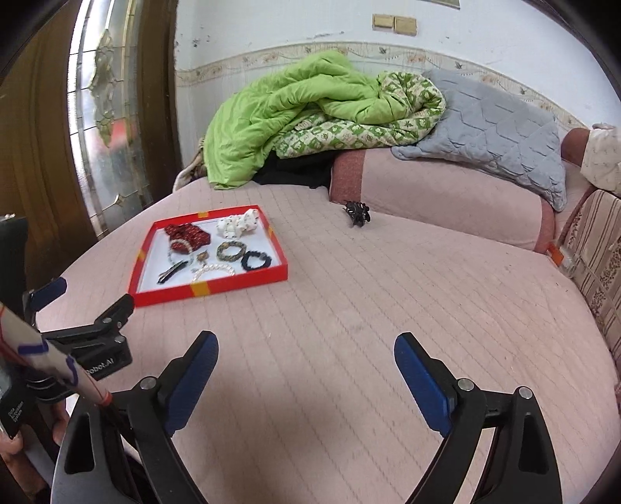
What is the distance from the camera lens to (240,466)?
0.16m

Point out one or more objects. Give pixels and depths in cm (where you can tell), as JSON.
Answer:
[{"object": "grey pillow", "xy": [500, 132]}, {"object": "green quilt", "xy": [294, 105], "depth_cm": 64.4}, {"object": "pink bolster", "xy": [446, 194], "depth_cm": 57.4}, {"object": "red tray", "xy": [201, 292], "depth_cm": 33.6}]

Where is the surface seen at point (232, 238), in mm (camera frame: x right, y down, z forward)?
(-152, -59, 471)

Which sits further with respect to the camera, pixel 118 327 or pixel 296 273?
pixel 296 273

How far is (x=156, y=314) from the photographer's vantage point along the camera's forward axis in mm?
303

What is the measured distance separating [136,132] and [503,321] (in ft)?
4.59

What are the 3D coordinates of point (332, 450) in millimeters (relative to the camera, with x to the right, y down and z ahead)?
(25, 175, 177)

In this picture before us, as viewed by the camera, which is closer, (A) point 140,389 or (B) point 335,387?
(A) point 140,389

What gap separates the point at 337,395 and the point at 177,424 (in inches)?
8.01

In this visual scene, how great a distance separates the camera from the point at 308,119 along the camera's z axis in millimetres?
676

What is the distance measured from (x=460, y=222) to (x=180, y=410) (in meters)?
0.74

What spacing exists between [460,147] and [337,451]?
2.410ft

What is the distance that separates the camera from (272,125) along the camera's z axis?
2.177 feet

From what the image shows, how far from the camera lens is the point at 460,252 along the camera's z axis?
0.48m

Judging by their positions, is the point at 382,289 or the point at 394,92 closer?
the point at 382,289

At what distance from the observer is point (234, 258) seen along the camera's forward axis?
408mm

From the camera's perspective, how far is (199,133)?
1.04 metres

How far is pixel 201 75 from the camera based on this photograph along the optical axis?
0.83 metres
